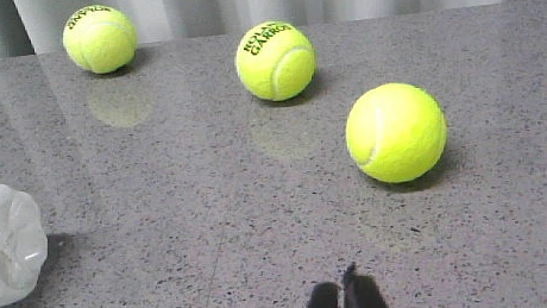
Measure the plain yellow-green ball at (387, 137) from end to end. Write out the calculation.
Physical size ≈ 6.5 cm
Endpoints: (354, 160), (437, 104)
Size in the image = sqrt((437 - 354)^2 + (160 - 104)^2) = 100 px
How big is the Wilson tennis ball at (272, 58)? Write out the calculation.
Physical size ≈ 6.6 cm
Endpoints: (246, 32), (303, 89)
Size in the image = sqrt((303 - 246)^2 + (89 - 32)^2) = 81 px
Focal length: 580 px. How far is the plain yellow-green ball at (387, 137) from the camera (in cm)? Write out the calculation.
Distance = focal length * physical size / size in the image = 580 * 6.5 / 100 = 37.7 cm
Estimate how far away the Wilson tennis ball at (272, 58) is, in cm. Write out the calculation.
Distance = focal length * physical size / size in the image = 580 * 6.6 / 81 = 47.3 cm
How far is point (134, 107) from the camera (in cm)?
53.3
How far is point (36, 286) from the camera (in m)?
0.358
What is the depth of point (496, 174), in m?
0.398
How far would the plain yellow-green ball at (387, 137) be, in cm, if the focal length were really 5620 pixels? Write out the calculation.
Distance = focal length * physical size / size in the image = 5620 * 6.5 / 100 = 365.3 cm
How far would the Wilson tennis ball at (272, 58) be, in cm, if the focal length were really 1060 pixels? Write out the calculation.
Distance = focal length * physical size / size in the image = 1060 * 6.6 / 81 = 86.4 cm
